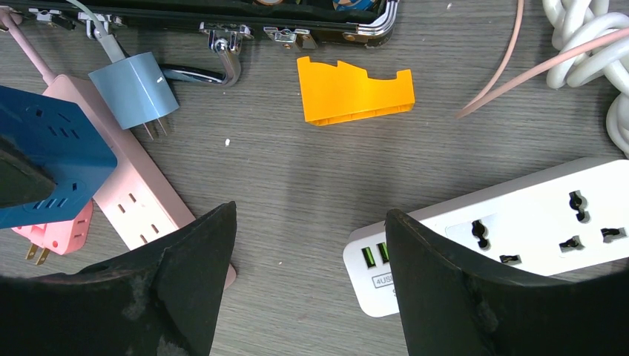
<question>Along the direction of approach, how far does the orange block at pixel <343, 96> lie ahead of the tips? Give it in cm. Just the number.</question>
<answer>7.3</answer>
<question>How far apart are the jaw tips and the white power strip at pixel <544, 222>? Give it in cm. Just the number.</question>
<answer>12.5</answer>
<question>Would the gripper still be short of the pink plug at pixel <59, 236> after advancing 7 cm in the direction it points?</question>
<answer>No.</answer>
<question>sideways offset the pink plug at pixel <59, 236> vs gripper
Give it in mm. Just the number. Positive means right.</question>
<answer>-208</answer>
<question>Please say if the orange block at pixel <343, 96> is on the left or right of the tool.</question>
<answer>right</answer>
